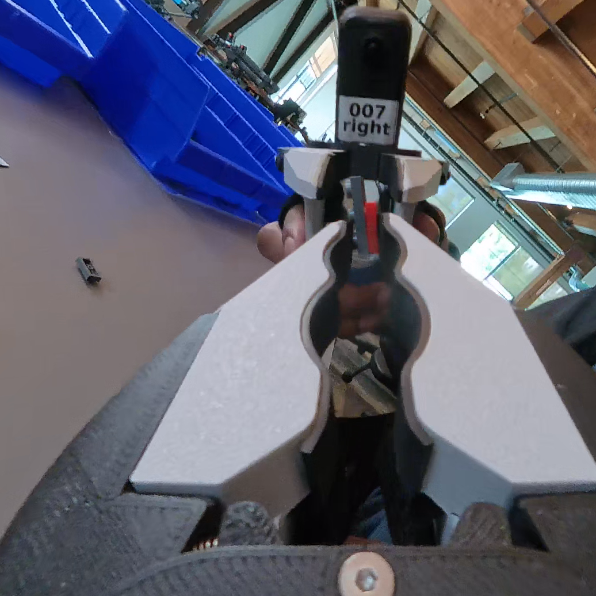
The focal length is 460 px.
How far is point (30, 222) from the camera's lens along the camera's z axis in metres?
0.279

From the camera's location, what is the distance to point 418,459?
0.233 ft

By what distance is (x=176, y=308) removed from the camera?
31.6 centimetres

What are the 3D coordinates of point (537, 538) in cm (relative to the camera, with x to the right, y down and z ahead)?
(3.1, 3.0, 5.6)

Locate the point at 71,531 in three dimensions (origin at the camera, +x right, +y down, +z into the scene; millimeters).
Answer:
(-27, 29, 66)

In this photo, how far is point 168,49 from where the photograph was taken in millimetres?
457

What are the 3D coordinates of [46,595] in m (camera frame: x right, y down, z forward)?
(-0.028, 0.033, 0.060)

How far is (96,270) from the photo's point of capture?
0.287 metres

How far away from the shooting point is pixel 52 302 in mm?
241

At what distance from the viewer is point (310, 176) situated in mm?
177

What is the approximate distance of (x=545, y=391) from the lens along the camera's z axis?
0.239 feet

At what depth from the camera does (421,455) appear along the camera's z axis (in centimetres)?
7.0
